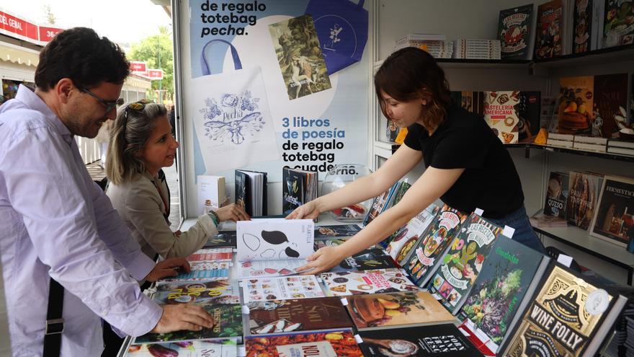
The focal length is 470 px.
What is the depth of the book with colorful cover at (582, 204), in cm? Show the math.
Opposite edges: (587, 172), (574, 225)
True span ≈ 33.8 cm
Span in the image = √((587 − 574)² + (225 − 172)²) = 55 px
Depth = focal length × true span ÷ span in the image = 470 × 33.8 ÷ 55 = 288.8 cm
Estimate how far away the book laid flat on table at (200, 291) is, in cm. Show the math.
Opposite edges: (149, 296), (239, 292)
True span ≈ 31.6 cm
Span in the image = √((239 − 149)² + (296 − 292)²) = 90 px
Depth = focal length × true span ÷ span in the image = 470 × 31.6 ÷ 90 = 165.0 cm
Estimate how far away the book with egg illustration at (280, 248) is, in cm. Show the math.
Opposite edges: (236, 250), (314, 250)
True span ≈ 33.3 cm
Span in the image = 314 − 236 = 78 px
Depth = focal length × true span ÷ span in the image = 470 × 33.3 ÷ 78 = 200.7 cm
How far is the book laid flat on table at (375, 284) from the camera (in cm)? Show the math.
Opposite edges: (322, 285), (409, 279)
True span ≈ 32.0 cm
Span in the image = √((409 − 322)² + (285 − 279)²) = 87 px
Depth = focal length × true span ÷ span in the image = 470 × 32.0 ÷ 87 = 172.9 cm
